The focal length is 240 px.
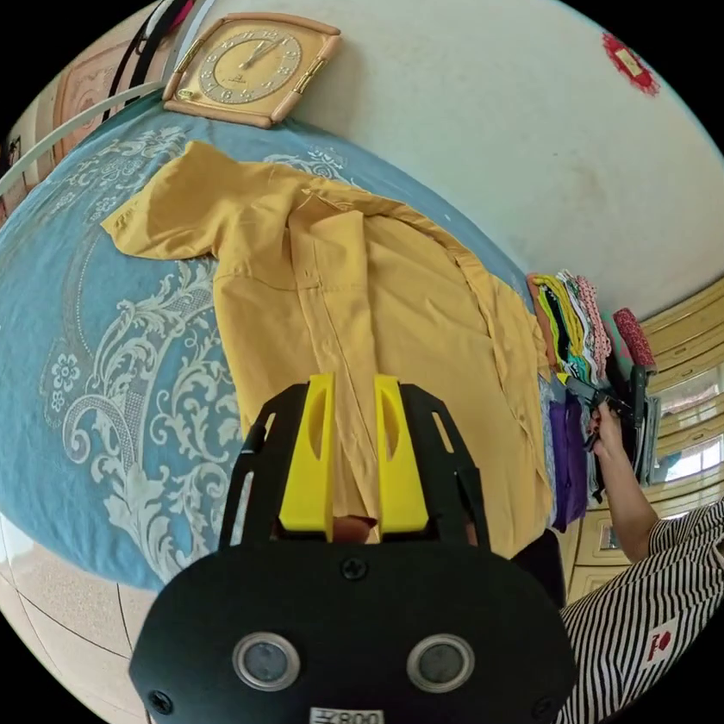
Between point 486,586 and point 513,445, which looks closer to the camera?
point 486,586

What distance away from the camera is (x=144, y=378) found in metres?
0.218

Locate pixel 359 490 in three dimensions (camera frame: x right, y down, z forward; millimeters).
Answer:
(-2, 168, 290)

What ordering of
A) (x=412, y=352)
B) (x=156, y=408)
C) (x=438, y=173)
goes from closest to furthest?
1. (x=156, y=408)
2. (x=412, y=352)
3. (x=438, y=173)

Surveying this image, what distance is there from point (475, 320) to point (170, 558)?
29.79 inches

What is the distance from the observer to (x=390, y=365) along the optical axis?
1.346ft

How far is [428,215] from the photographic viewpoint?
2.391 ft

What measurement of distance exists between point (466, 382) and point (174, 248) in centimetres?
59.7

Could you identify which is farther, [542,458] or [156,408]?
[542,458]

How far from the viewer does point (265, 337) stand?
1.009 ft

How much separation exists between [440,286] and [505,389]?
0.321 meters

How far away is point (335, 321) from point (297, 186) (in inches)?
12.88

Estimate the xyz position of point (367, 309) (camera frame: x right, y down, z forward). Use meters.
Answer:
(0.010, -0.091, 0.419)

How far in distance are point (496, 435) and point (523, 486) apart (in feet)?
0.611

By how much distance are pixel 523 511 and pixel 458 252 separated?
2.421 ft

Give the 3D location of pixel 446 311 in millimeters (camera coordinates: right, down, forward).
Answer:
(197, -120, 548)

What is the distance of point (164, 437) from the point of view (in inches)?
8.26

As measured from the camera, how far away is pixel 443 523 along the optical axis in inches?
2.25

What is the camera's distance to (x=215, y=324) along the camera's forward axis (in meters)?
0.290

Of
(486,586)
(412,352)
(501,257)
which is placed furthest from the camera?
(501,257)

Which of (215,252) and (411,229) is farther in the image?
(411,229)

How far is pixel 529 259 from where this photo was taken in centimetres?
109.0

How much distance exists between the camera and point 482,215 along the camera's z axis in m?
0.940
